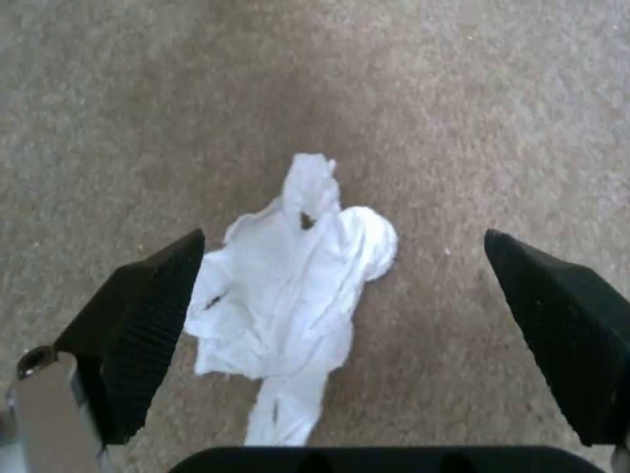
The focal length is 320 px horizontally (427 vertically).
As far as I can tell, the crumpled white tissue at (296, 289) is 140 mm from the camera.
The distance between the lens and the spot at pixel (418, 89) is 195 mm.
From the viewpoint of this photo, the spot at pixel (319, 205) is 146 mm away.
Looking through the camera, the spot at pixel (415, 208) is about 172 mm away.
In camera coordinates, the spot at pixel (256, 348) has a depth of 137 mm.
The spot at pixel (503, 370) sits 146 mm from the camera.
